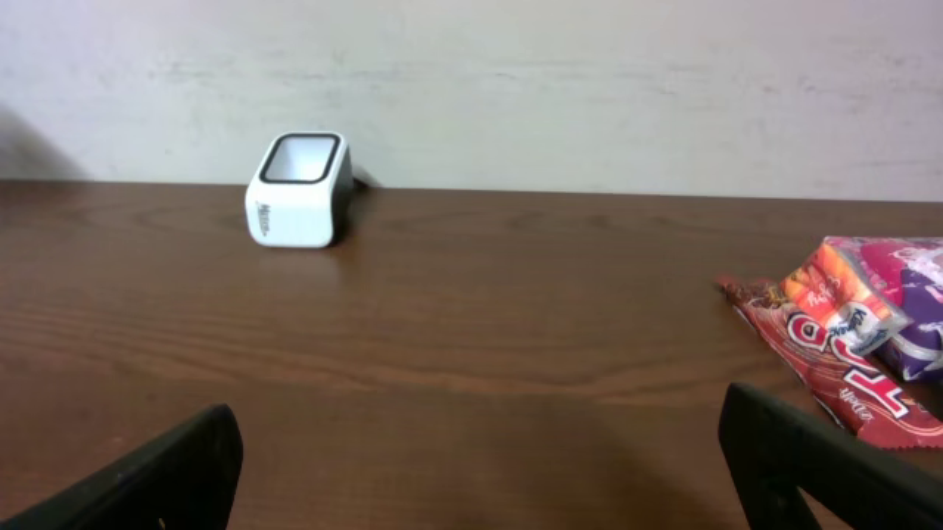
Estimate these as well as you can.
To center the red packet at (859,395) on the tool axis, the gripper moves 0.238 m to the right and 0.121 m down.
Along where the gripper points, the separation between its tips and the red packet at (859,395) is 0.158 m.
